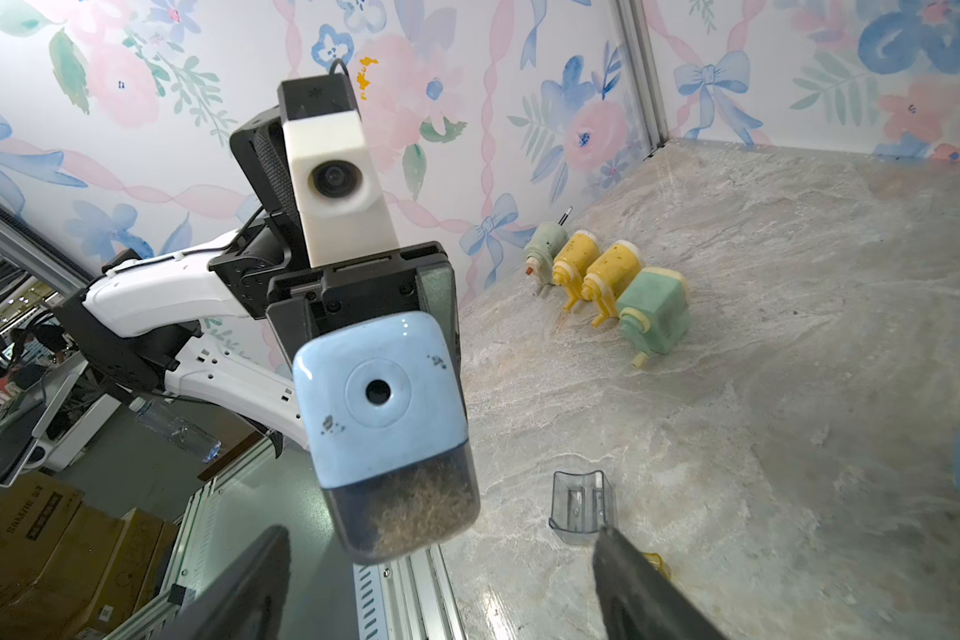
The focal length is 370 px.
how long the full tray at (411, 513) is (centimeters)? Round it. 5cm
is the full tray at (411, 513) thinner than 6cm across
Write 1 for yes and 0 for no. 1
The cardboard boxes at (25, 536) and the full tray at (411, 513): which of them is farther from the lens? the cardboard boxes
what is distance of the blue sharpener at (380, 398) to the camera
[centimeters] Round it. 13cm
